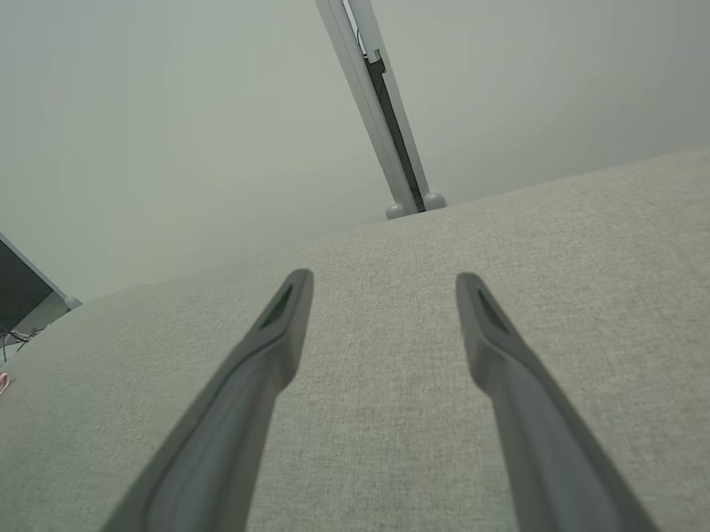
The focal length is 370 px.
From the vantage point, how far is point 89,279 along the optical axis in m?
1.027

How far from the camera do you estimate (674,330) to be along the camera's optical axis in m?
0.169

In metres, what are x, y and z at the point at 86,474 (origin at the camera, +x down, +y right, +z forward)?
(0.147, -0.189, 0.264)

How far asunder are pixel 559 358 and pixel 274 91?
61.6 centimetres

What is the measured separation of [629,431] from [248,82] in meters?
0.685

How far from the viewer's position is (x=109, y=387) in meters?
0.343

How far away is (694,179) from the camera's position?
0.844 feet

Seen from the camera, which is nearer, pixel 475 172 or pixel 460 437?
pixel 460 437

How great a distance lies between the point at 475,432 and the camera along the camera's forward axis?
173 mm

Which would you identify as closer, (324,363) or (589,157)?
(324,363)

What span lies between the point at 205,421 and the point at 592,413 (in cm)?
16.7

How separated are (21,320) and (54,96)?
5.194ft

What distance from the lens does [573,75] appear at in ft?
1.682

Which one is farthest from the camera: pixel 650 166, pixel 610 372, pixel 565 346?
pixel 650 166

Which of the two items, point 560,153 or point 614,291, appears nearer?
point 614,291

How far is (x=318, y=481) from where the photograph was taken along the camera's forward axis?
188 millimetres

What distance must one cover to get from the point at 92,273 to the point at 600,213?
1155mm

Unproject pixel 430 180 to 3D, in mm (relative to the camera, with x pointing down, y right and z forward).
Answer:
(-162, 142, 671)

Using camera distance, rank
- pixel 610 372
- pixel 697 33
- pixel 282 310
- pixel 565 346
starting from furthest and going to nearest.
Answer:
pixel 697 33
pixel 565 346
pixel 610 372
pixel 282 310

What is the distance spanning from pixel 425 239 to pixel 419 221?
4.9 cm

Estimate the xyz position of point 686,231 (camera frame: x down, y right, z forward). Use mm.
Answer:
(-23, 218, 214)

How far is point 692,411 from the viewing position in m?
0.139

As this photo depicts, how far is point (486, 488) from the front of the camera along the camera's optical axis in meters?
0.152
